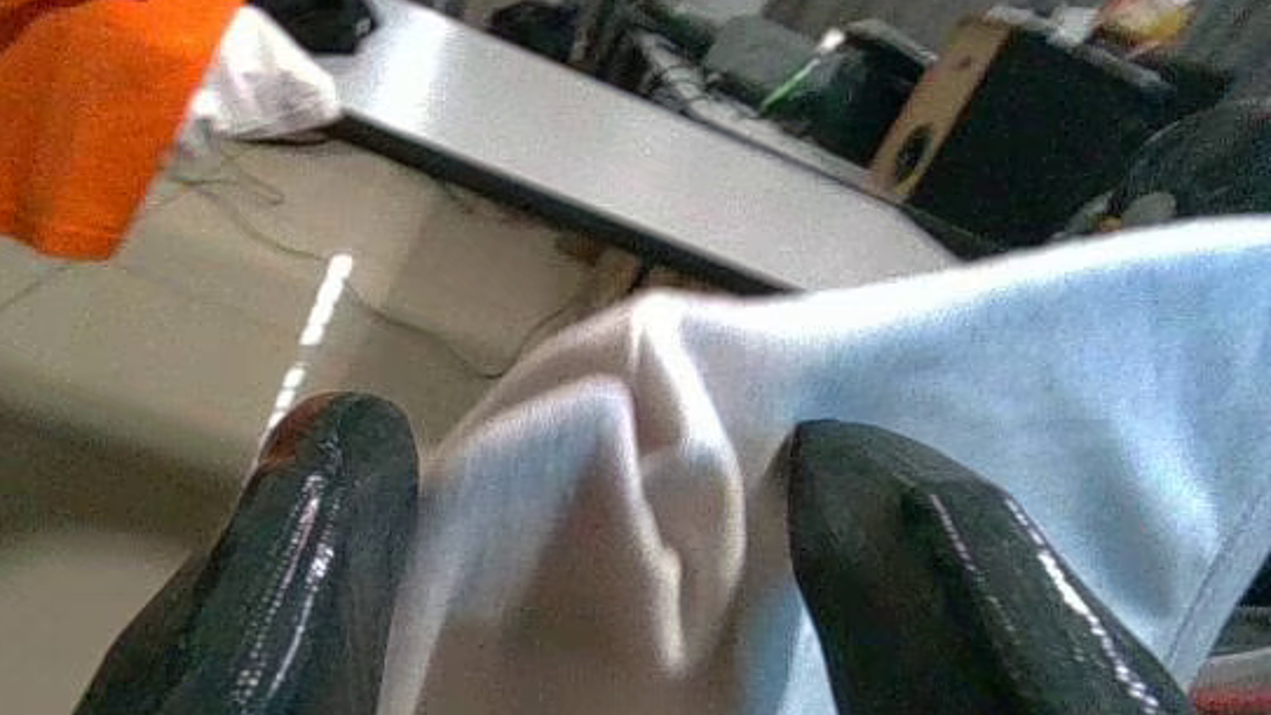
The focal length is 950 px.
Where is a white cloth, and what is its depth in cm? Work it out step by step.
Position in the image: (263, 92)
Edge pixels: (210, 73), (320, 126)
Span in the image = sqrt((320 - 210)^2 + (126 - 73)^2) = 122 px
Physical span ≈ 8.6 cm
Distance from the camera = focal length * physical span / span in the image = 950 * 8.6 / 122 = 67.0 cm
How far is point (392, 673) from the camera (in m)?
0.097
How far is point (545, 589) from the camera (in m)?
0.098
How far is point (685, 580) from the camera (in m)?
0.097
